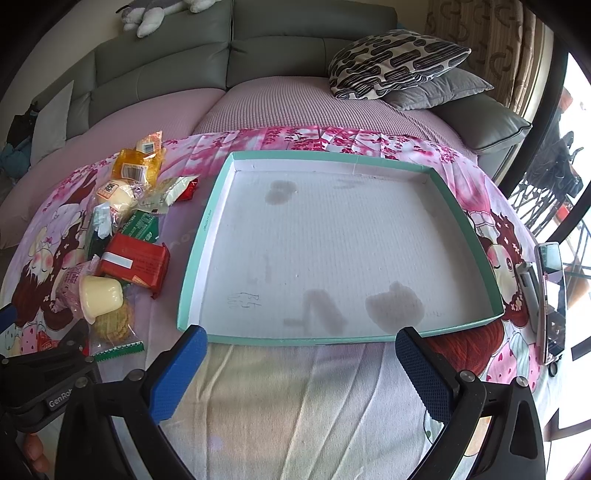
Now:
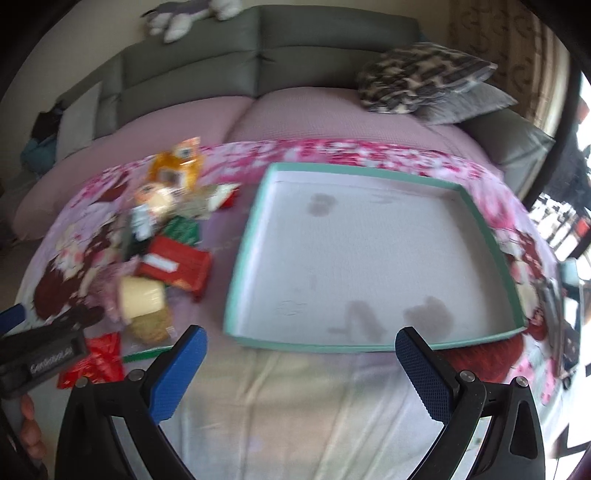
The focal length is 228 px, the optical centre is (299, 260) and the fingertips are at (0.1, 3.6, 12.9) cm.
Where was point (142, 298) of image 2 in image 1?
[102, 297]
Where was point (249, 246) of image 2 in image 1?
[204, 238]
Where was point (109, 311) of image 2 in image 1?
[75, 311]
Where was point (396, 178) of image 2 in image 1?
[362, 163]
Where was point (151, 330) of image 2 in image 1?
[114, 329]
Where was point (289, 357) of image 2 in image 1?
[244, 351]
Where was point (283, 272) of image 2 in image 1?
[238, 263]
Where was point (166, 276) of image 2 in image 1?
[125, 273]
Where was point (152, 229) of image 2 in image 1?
[113, 227]
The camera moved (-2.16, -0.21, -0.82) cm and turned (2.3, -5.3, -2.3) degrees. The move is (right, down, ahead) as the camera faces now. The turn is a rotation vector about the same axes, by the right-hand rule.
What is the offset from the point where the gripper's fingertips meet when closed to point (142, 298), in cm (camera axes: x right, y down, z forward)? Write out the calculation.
Same point in image 1: (102, 297)
Lens distortion: too large to triangulate
Depth ≈ 15.9 cm
Right of the camera ≈ -13.5 cm
Down from the camera ≈ 3.3 cm
From the fingertips = (right, down, depth) − fingertips = (-13.5, 3.3, 15.9) − (0.1, 3.6, 12.9) = (-13.6, -0.3, 3.0) cm
Would the fingertips close on that exact spot? no
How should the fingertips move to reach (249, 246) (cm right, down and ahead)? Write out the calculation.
Same point in image 1: (204, 238)
Lens distortion: too large to triangulate
Depth ≈ 22.2 cm
Right of the camera = (x − centre x) × depth / focal length = (249 − 299) × 22.2 / 228 = -4.9 cm
Down from the camera = (y − centre y) × depth / focal length = (246 − 260) × 22.2 / 228 = -1.4 cm
From the fingertips = (right, down, depth) − fingertips = (-4.9, -1.4, 22.2) − (0.1, 3.6, 12.9) = (-5.0, -5.0, 9.3) cm
Would the fingertips close on that exact spot? no
